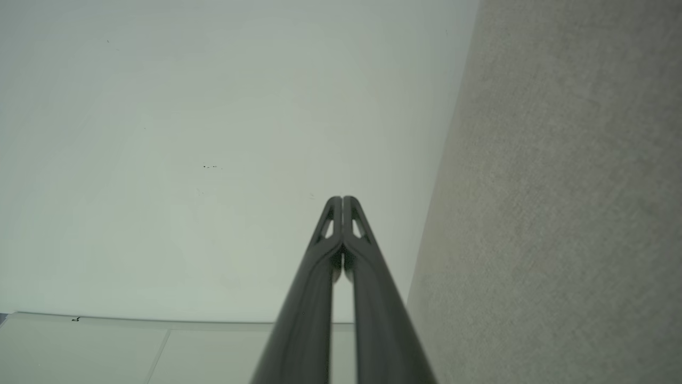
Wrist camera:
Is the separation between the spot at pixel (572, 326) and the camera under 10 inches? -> Yes
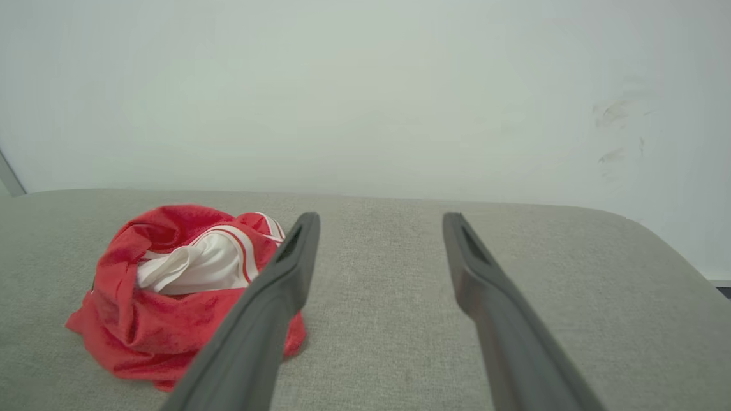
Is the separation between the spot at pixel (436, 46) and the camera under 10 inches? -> No
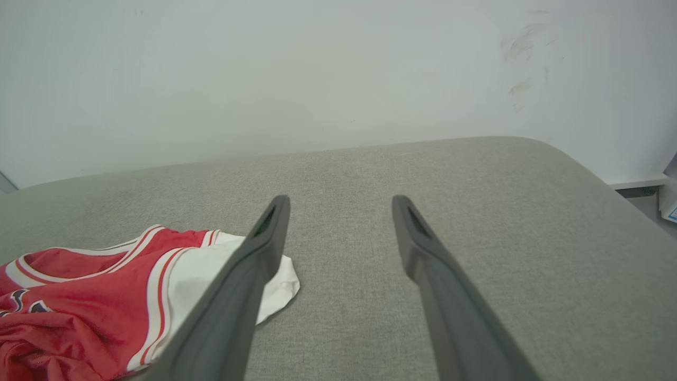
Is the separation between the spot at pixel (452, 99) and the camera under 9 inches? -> No
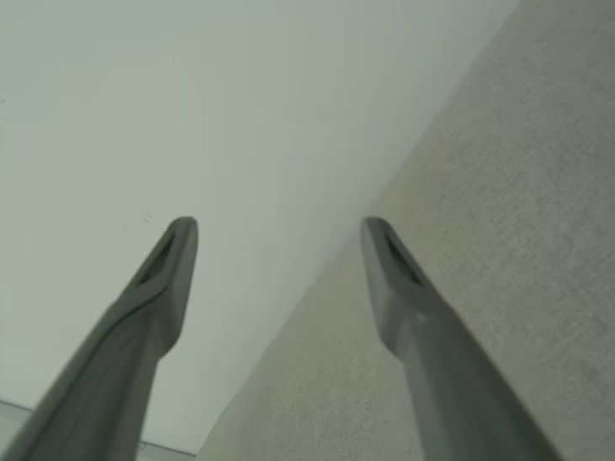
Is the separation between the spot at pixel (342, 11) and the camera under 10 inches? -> No
